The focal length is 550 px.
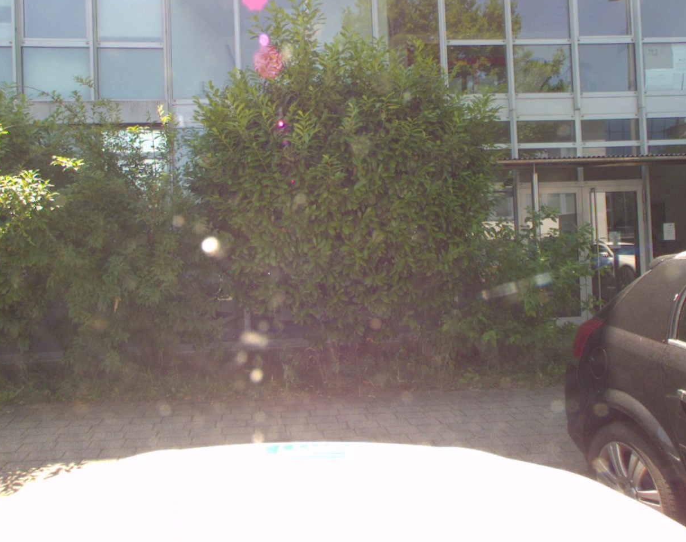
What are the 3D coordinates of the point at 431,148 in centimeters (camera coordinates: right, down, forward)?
(83, -118, 534)

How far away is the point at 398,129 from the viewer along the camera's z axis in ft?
18.5

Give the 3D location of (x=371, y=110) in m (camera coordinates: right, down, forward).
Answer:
(0.25, -1.48, 5.08)

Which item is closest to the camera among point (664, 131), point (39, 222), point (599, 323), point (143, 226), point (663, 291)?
point (663, 291)

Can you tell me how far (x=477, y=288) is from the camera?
6.39 metres

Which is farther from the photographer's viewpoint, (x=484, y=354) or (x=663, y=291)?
(x=484, y=354)

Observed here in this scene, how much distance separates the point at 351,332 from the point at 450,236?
145 cm

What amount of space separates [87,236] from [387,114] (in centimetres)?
305

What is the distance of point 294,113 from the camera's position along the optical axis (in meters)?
5.18

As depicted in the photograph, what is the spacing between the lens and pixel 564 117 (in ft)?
32.8

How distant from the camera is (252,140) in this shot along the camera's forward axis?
17.7 ft

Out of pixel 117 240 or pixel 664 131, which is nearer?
pixel 117 240

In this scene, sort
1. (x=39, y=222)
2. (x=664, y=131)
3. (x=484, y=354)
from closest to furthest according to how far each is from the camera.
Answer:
1. (x=39, y=222)
2. (x=484, y=354)
3. (x=664, y=131)

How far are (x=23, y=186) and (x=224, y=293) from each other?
204 centimetres

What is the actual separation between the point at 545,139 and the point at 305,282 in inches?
331

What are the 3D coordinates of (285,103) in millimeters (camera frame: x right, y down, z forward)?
(-634, -1787, 5767)

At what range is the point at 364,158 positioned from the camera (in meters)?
5.14

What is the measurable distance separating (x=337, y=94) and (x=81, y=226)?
9.34 ft

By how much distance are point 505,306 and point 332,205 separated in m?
2.62

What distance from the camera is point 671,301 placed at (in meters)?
2.52

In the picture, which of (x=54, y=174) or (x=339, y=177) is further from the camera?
(x=54, y=174)

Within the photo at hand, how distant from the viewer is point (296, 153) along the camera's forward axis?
4958 millimetres

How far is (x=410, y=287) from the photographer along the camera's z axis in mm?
5830
